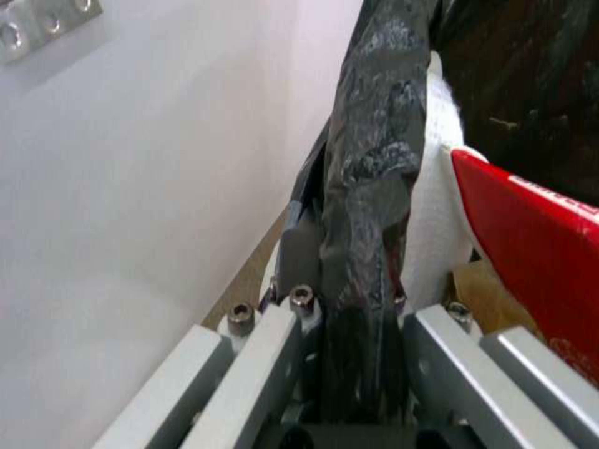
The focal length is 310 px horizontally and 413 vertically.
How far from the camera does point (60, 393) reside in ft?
1.083

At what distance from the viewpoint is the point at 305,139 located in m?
0.529

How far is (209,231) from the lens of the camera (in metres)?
0.418

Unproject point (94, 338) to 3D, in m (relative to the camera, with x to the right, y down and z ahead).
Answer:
(-0.231, 0.096, 0.342)

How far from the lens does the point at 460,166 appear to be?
0.131m

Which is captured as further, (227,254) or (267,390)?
(227,254)

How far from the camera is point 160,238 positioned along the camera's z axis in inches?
14.74

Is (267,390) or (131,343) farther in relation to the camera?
(131,343)

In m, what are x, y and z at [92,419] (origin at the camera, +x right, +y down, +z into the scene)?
(-0.243, 0.172, 0.356)

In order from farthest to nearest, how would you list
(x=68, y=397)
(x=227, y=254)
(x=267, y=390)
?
1. (x=227, y=254)
2. (x=68, y=397)
3. (x=267, y=390)

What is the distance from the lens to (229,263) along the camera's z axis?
47.5 centimetres

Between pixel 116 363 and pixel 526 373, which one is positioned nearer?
pixel 526 373

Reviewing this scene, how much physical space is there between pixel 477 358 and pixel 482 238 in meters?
0.069

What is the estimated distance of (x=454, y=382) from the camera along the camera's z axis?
0.240ft

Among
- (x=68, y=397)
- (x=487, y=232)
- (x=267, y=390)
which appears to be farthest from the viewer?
(x=68, y=397)

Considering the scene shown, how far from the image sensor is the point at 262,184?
47.9 cm

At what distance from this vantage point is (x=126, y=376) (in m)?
0.377

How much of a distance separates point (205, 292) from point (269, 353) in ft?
1.302

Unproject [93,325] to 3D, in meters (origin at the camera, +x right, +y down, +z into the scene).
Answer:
(-0.231, 0.085, 0.340)

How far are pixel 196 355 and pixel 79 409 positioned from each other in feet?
1.214

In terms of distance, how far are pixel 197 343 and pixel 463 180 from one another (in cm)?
11.7

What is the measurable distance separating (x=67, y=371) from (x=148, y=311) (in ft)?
0.294

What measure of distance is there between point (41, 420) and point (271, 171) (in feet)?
1.171
